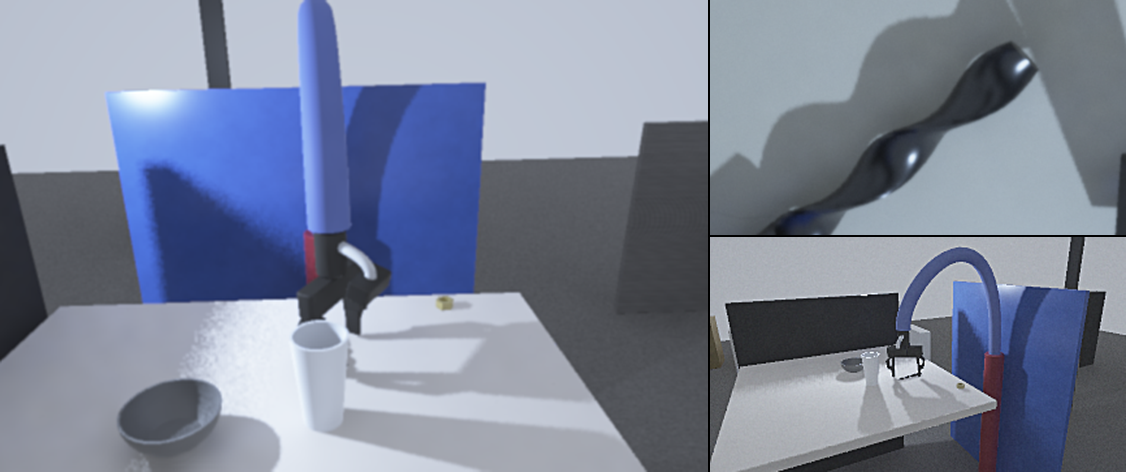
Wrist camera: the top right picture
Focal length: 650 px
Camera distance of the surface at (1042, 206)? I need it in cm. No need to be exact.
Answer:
13cm
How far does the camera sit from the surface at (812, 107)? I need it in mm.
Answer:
128mm
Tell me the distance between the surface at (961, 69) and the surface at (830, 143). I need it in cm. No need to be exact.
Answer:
3cm
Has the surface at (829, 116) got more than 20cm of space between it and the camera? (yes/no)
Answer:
no
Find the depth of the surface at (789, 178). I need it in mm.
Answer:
133mm
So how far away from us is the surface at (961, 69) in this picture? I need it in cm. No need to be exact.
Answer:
12cm
